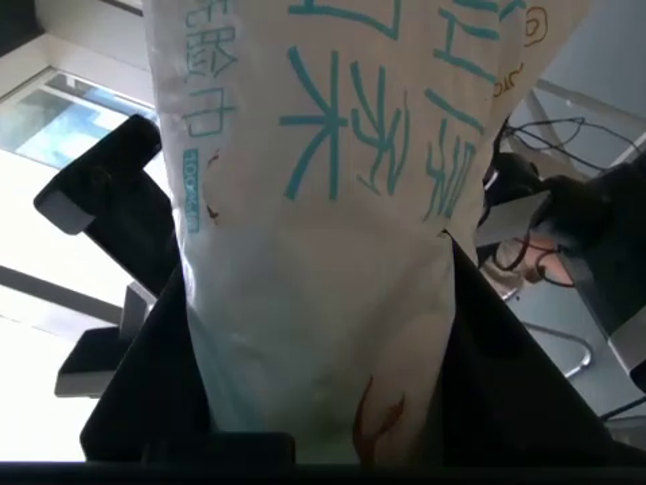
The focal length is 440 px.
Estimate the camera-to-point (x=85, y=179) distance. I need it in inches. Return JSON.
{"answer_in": 8}
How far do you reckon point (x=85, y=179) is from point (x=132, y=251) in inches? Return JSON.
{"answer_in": 2}
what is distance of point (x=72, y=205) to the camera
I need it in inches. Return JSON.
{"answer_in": 8}
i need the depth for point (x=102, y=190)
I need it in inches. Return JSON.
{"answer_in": 8}
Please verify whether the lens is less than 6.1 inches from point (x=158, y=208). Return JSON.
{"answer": false}
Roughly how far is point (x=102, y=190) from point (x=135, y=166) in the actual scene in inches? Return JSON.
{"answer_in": 1}
